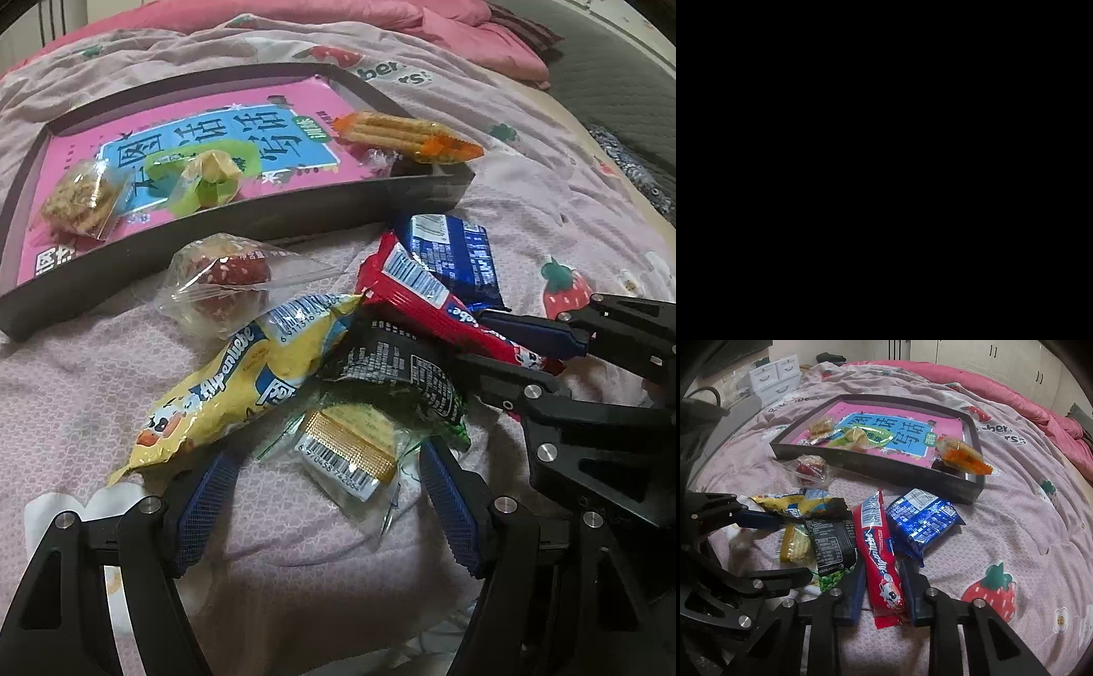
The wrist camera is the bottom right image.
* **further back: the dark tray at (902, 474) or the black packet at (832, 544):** the dark tray
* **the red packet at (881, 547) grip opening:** 21 millimeters
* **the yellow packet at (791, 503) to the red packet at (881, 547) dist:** 98 millimeters
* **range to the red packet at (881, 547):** 107 millimeters
